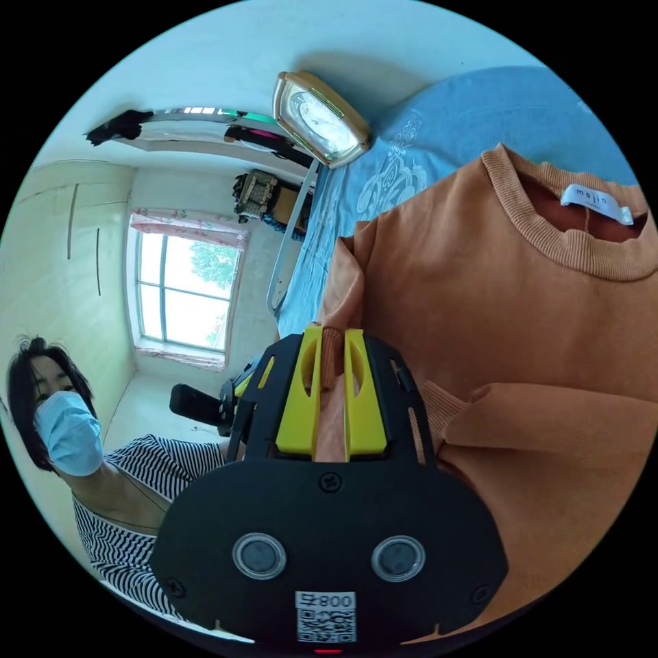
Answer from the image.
Operator: Depth of pixel (198, 321) from the viewer? Report lengths in m. Round it. Digits only.
Robot: 3.9
Operator: distance from pixel (169, 344) to pixel (311, 466)? Report lengths in m. Round it. Digits only.
Robot: 5.6
Operator: Which one's further back, pixel (311, 466) or pixel (169, 344)?
Robot: pixel (169, 344)
Operator: distance camera pixel (188, 201)
Report lengths in m. Round it. Digits only.
Robot: 2.4
Operator: What's the distance to pixel (167, 287) from the camera position? Report lengths in m. Round it. Digits only.
Robot: 3.3
Operator: I need to know: is pixel (260, 285) over 2 m from the camera? Write 1 for yes and 0 for no.
Robot: 1
Operator: Q: distance between pixel (188, 201) and pixel (260, 285)? Report lengths in m. Round it. Digits only.
Robot: 2.2
Operator: what's the real distance pixel (167, 287) to pixel (306, 309)
Report lengths in m. Round it. Digits only.
Robot: 4.3
